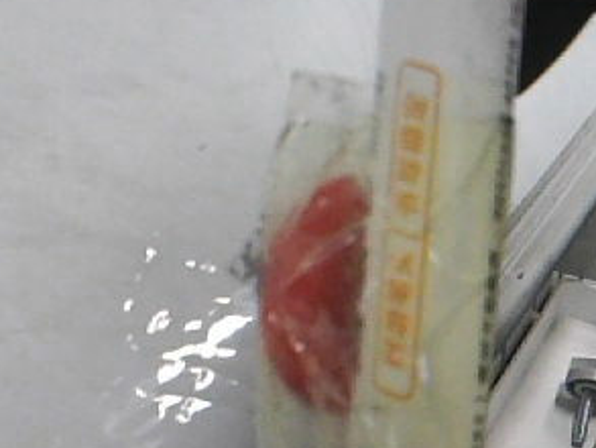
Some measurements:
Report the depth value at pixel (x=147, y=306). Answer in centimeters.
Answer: 21.4 centimeters
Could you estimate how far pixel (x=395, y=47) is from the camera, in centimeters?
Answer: 8.9 centimeters
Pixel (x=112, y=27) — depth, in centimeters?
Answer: 24.1 centimeters
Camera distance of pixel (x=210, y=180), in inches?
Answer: 9.4 inches
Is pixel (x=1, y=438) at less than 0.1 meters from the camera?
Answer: No
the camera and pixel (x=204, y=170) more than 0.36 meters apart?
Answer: No
